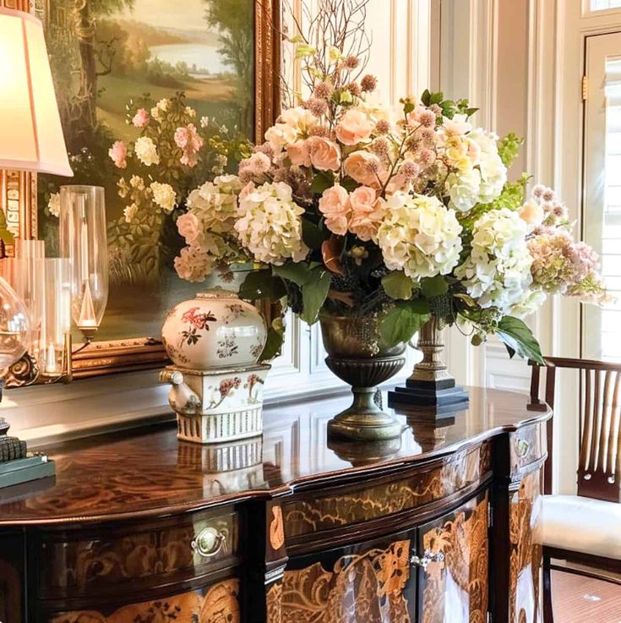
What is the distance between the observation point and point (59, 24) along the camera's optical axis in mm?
1649

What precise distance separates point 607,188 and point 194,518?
2.90 m

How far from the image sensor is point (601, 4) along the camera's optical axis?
3609 mm

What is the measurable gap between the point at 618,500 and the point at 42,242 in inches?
85.8

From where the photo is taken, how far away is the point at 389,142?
63.3 inches

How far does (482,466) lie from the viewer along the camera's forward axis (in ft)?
6.29

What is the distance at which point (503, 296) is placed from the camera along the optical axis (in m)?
1.65

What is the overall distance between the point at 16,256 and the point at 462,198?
0.88 meters

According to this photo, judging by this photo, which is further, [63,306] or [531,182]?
[531,182]

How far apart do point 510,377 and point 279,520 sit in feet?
8.61

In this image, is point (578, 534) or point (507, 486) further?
point (578, 534)

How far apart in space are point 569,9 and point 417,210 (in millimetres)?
2650

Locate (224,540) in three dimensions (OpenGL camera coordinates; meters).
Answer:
(-0.14, -0.38, -1.33)

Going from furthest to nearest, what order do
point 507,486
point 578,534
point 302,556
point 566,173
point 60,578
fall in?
point 566,173
point 578,534
point 507,486
point 302,556
point 60,578

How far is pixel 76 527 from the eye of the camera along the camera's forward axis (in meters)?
1.19

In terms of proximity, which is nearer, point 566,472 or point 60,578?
point 60,578

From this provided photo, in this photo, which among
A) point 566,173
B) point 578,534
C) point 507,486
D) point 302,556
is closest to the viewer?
point 302,556

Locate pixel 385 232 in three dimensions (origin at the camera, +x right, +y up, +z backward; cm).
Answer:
(14, 15, -150)

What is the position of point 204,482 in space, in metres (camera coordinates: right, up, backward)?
(-0.19, -0.30, -1.39)

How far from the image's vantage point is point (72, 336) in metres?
1.70

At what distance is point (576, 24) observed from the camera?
3.63m

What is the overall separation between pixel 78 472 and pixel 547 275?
1.08 m

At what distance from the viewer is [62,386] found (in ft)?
5.65
